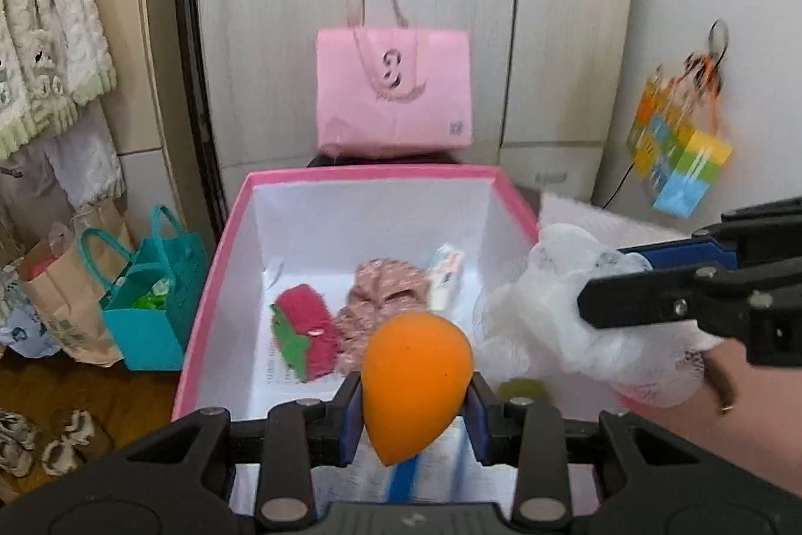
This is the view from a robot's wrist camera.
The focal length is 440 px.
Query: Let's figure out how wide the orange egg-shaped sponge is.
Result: 3.3 cm
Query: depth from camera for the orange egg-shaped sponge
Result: 13.2 cm
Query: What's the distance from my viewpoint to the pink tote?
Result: 82.2 cm
